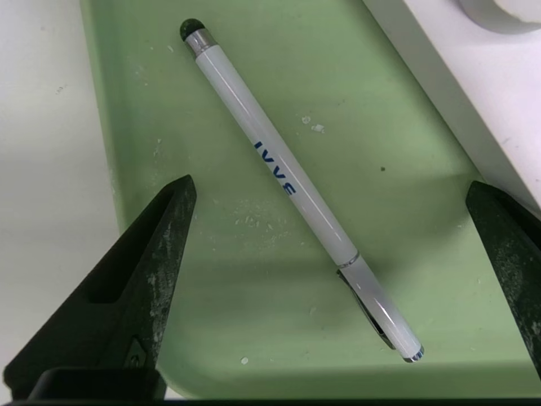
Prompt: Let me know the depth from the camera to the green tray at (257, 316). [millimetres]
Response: 139 millimetres.

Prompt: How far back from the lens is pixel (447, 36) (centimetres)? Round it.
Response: 8 centimetres.

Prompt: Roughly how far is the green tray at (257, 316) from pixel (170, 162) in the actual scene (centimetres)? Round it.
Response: 6 centimetres.

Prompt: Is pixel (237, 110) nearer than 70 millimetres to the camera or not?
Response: No.

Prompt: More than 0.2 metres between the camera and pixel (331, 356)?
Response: No.

